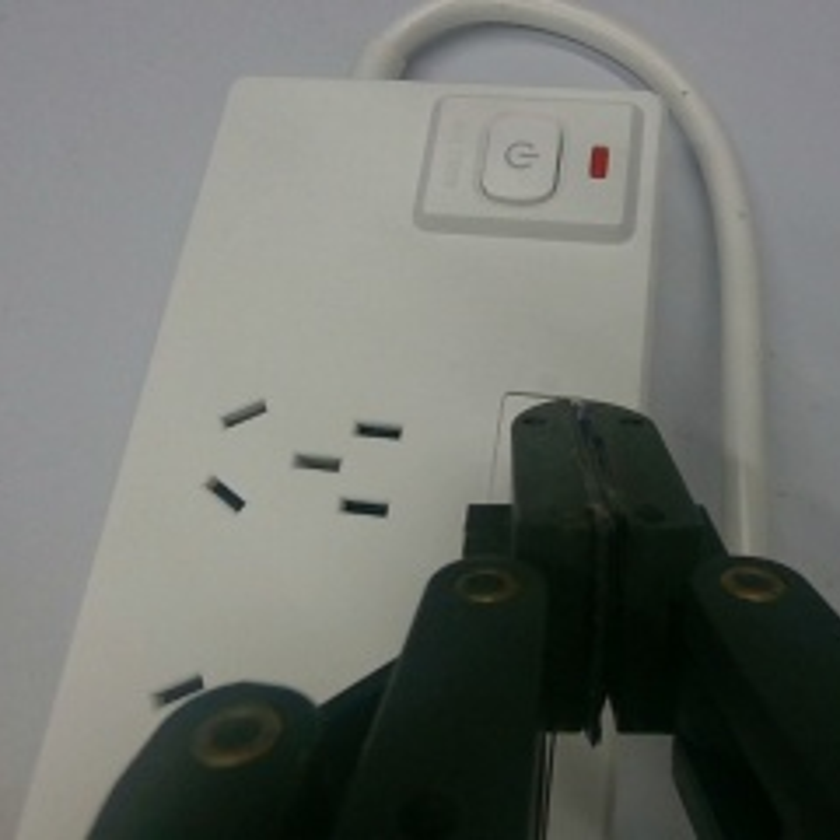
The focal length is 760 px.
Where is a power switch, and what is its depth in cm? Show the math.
Position in the image: (523, 162)
Edge pixels: (484, 157), (558, 157)
Apparent span = 558 − 484 = 74 px
Actual span ≈ 1.3 cm
Distance = focal length × actual span ÷ apparent span = 760 × 1.3 ÷ 74 = 13.4 cm
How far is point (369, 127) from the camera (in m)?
0.143
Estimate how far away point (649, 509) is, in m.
0.069
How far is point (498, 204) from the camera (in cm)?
13.3
